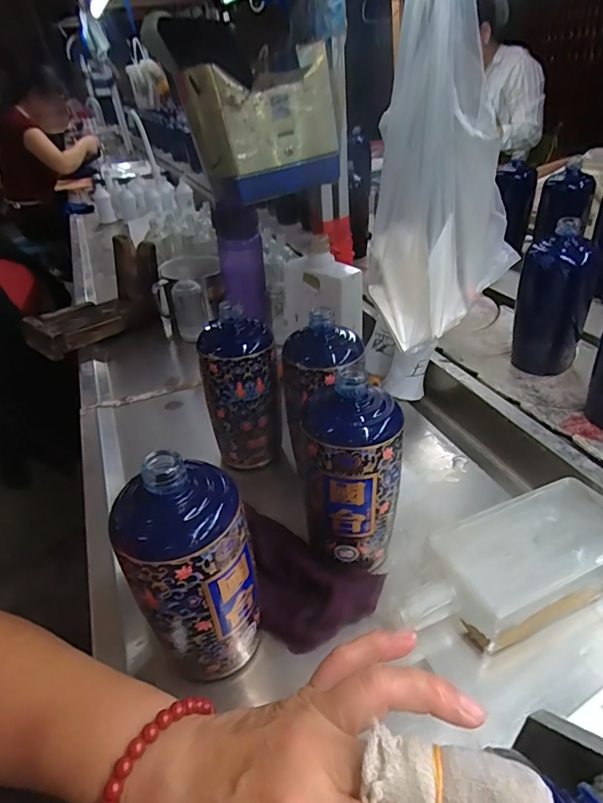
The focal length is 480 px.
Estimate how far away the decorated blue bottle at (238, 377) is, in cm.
53.1
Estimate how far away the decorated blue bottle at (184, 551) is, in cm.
32.9
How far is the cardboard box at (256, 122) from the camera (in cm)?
56.8
